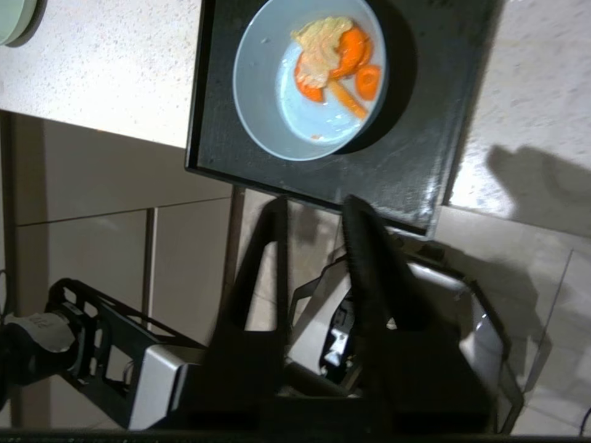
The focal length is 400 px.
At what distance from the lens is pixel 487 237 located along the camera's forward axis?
1065 millimetres

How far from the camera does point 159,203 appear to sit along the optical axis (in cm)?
108.8

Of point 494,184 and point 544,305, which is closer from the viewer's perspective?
point 494,184

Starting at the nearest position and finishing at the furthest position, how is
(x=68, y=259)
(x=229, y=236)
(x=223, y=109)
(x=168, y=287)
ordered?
(x=223, y=109) → (x=68, y=259) → (x=168, y=287) → (x=229, y=236)

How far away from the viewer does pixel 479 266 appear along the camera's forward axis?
1.082 m

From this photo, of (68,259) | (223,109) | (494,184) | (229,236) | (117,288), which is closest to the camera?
(494,184)

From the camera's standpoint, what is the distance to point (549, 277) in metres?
1.003

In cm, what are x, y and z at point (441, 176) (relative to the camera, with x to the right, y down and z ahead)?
(10.7, -3.3, 29.3)

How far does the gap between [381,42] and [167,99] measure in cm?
25.1

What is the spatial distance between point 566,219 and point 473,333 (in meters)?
0.682

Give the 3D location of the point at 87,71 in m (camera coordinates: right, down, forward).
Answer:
(-0.260, -0.187, 0.487)

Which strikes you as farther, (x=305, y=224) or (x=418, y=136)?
(x=305, y=224)

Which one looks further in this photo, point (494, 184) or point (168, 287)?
point (168, 287)

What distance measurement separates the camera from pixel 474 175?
293mm

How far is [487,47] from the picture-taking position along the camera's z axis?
0.907 feet

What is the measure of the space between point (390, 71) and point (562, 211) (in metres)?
0.155

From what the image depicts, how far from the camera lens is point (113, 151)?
0.931 m

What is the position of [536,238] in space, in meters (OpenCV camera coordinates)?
(0.602, 0.043, 1.002)

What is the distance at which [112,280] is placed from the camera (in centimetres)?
100.4

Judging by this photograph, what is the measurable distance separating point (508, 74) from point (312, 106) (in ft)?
0.468

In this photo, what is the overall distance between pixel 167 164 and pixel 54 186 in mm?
314

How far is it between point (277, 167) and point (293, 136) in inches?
1.50

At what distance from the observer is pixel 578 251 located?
3.165 ft
